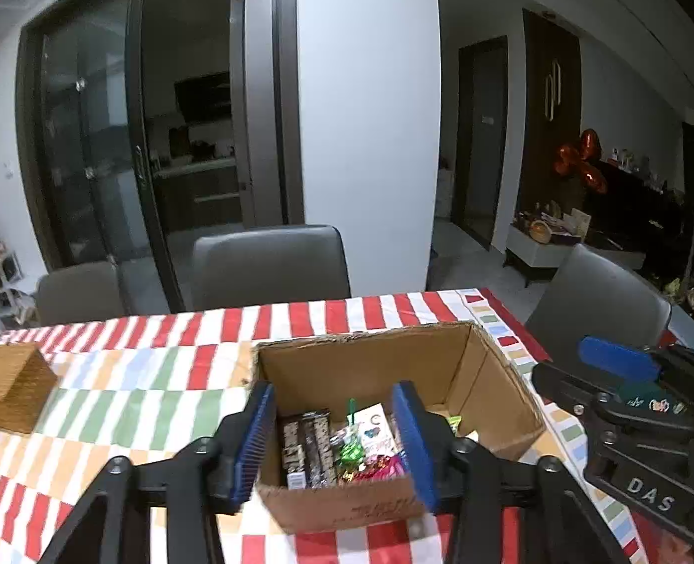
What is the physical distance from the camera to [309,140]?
3.818ft

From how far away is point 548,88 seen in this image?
165.1 centimetres

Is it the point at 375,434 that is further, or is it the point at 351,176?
the point at 351,176

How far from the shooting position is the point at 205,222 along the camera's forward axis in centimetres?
316.1

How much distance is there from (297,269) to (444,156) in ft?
10.690

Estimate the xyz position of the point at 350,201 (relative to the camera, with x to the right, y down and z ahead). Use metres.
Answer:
(0.017, -0.355, 1.321)

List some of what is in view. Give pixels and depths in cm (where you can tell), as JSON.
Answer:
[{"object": "open cardboard box", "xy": [482, 370], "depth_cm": 29.8}, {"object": "woven wicker box", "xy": [9, 395]}]

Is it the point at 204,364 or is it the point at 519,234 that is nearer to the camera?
the point at 204,364

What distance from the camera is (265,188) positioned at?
1418 mm

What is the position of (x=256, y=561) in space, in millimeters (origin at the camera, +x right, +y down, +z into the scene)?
(-90, 281, 203)

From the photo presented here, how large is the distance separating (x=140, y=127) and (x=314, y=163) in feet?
2.830

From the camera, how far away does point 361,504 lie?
19.1 centimetres

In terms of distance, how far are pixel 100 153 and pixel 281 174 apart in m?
0.991

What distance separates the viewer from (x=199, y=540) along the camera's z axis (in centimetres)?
3.9

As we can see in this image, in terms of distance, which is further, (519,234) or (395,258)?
(519,234)

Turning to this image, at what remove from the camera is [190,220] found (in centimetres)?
312.3

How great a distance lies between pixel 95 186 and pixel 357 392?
168.6 centimetres

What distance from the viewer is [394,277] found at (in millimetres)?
1551
